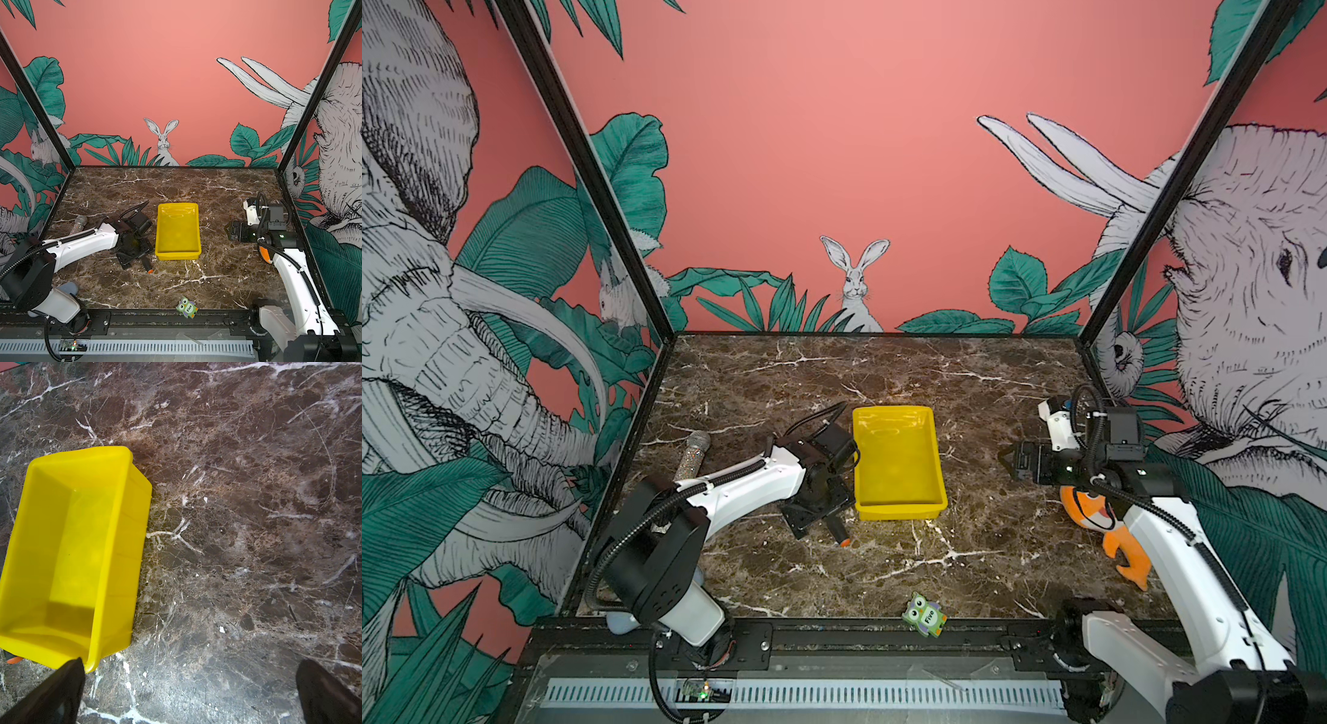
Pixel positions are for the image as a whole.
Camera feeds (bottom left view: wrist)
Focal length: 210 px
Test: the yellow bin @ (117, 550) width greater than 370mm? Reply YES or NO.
NO
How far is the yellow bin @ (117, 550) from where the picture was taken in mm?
Looks like 236mm.
